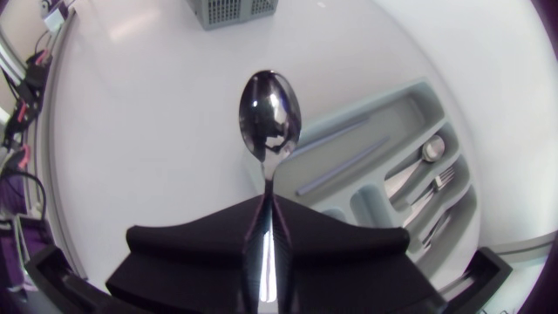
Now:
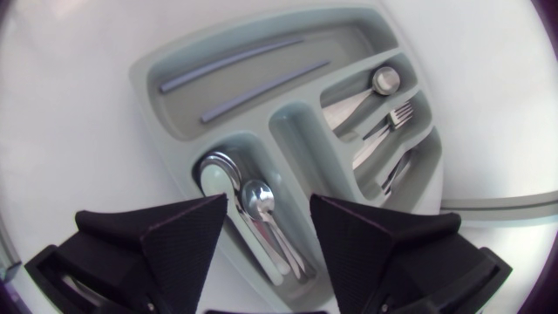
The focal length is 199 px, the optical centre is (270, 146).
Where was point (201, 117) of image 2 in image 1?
[297, 191]
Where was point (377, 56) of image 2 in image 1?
[429, 131]
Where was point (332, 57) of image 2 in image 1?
[392, 133]
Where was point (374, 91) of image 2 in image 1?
[423, 159]
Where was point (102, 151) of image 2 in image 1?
[212, 209]
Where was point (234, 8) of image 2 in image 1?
[316, 91]
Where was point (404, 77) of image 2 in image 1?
[448, 143]
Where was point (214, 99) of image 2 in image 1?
[306, 177]
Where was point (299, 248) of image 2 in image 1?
hidden
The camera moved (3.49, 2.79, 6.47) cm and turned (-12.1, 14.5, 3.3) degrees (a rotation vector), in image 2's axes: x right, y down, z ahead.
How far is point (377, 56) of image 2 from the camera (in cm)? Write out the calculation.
Match in image 1: (429, 131)
Lens distortion: too large to triangulate
Depth by eye ≈ 20.2 cm
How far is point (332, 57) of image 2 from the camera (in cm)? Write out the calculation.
Match in image 1: (392, 133)
Lens distortion: too large to triangulate
Depth by eye ≈ 24.0 cm
